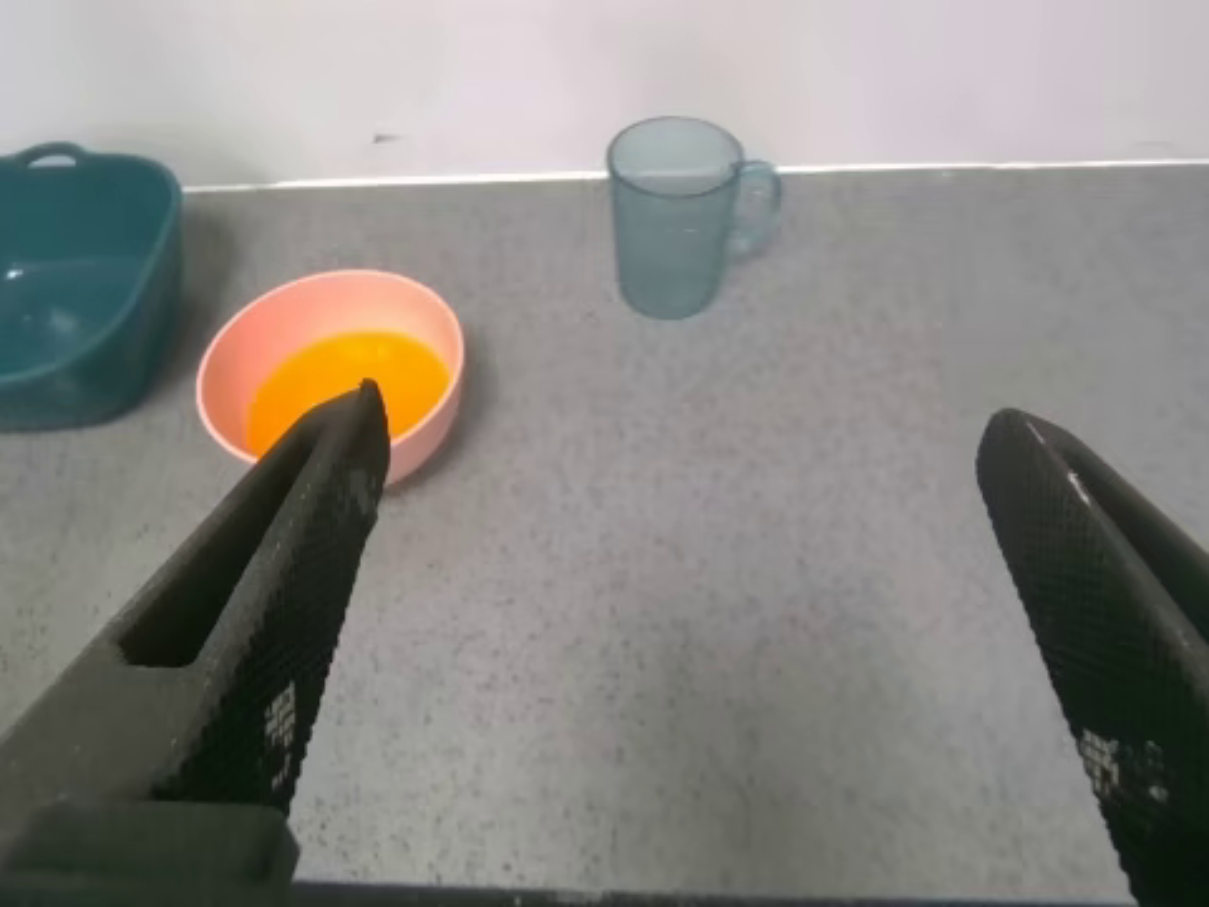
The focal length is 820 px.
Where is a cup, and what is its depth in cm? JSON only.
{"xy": [673, 215], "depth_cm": 48.9}
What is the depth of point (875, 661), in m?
0.426
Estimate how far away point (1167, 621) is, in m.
0.083
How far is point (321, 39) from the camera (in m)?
0.579
